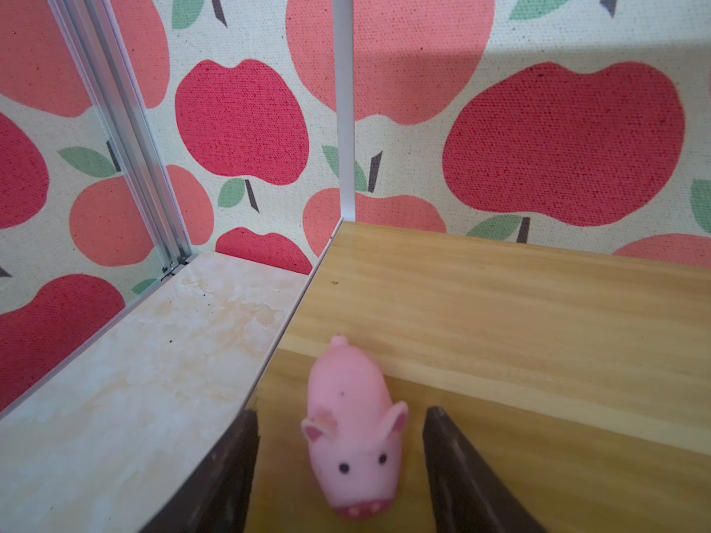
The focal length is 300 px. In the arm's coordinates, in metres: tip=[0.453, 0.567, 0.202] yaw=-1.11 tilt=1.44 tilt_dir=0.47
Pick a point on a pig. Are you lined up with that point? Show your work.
Pig: at (351, 429)
Going straight down, the gripper lands at: (337, 423)
Gap right in the image ≈ 0.004 m
Gap up in the image ≈ -0.005 m
Image right, in the arm's axes = (cos(yaw), sin(yaw)) = (cos(-1.11), sin(-1.11)) = (0.445, -0.896)
Image up, in the arm's axes = (-sin(yaw), cos(yaw)) = (0.896, 0.445)
Move = gap right × image right + gap up × image up = 0.004 × (0.445, -0.896) + (-0.005) × (0.896, 0.445) = (-0.003, -0.006) m
New position = tip + move = (0.453, 0.567) + (-0.003, -0.006) = (0.450, 0.561) m
Length of the move = √((-0.003)² + (-0.006)²) = 0.007 m
Lined up (within 0.02 m)? 0.007 < 0.02, so yes
